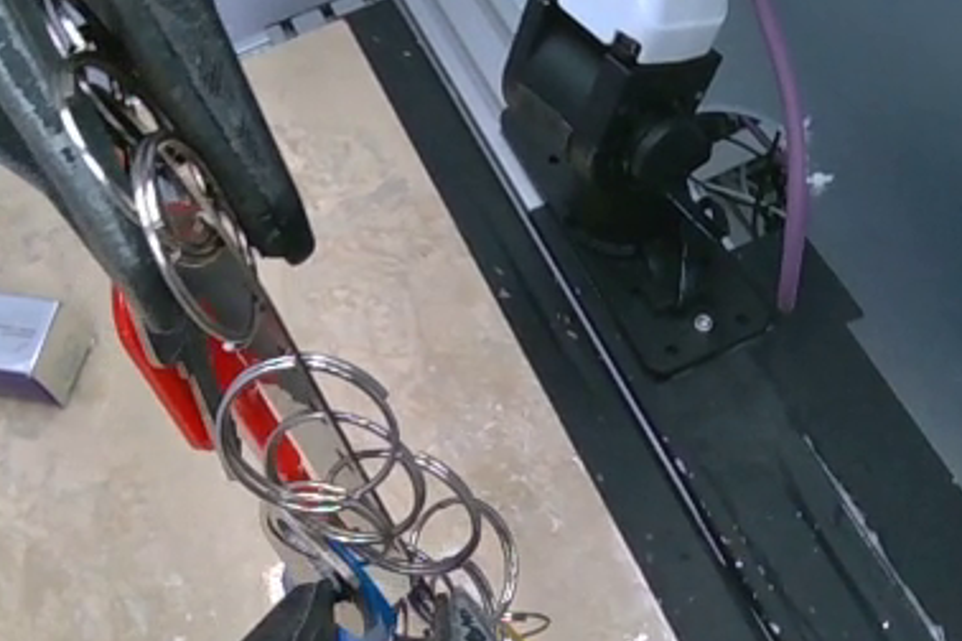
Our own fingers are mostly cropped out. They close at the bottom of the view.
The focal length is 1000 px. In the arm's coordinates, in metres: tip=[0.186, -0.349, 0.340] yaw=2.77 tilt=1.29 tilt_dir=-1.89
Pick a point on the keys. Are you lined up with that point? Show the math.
Keys: pixel (349, 627)
Where the gripper would land, going straight down: (381, 611)
Error right in the image ≈ -0.004 m
Error up in the image ≈ -0.004 m
Image right, in the arm's axes = (cos(yaw), sin(yaw)) = (cos(2.77), sin(2.77)) = (-0.932, 0.363)
Image up, in the arm's axes = (-sin(yaw), cos(yaw)) = (-0.363, -0.932)
Move = error right * image right + error up * image up = -0.004 * (-0.932, 0.363) + (-0.004) * (-0.363, -0.932) = (0.005, 0.002) m
Target = tip + move = (0.186, -0.349) + (0.005, 0.002) = (0.191, -0.347) m
Distance to move = sqrt(0.005^2 + 0.002^2) = 0.005 m
Lined up (within 0.02 m)? 0.005 < 0.02, so yes
